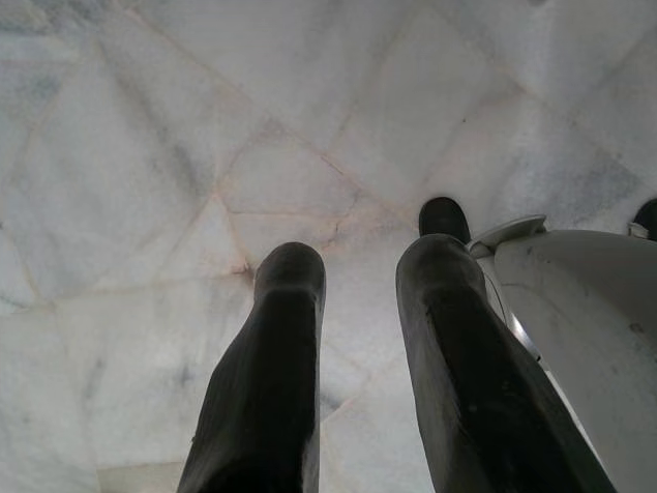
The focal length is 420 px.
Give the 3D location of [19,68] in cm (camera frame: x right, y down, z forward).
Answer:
(-48.2, -27.6, 65.7)

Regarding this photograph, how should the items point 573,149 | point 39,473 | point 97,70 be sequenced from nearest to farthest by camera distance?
point 573,149 → point 97,70 → point 39,473

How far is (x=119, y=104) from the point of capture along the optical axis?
63.9 centimetres

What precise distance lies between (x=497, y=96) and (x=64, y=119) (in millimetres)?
646

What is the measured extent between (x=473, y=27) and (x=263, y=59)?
29.2cm

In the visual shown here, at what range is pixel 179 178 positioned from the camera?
2.106 feet

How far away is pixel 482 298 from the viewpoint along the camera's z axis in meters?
0.076

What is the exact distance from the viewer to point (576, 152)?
1.867 ft

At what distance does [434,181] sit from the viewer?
59.3 centimetres

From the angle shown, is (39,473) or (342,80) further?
(39,473)

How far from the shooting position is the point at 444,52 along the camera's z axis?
570 millimetres

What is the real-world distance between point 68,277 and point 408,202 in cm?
56.1

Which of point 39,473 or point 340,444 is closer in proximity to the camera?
point 340,444

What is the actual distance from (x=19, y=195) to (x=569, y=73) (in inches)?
33.35

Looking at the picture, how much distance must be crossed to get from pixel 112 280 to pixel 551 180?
683mm

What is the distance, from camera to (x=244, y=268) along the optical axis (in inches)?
25.57

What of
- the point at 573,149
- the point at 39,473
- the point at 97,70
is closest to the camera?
the point at 573,149

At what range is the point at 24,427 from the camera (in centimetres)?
75.3

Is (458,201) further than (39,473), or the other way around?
(39,473)

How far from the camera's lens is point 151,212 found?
65.7 cm

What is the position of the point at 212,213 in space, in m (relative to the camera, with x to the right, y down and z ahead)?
(-0.177, -0.049, 0.644)

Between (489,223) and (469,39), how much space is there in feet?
0.820

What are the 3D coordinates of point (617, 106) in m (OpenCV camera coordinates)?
(0.384, -0.187, 0.557)
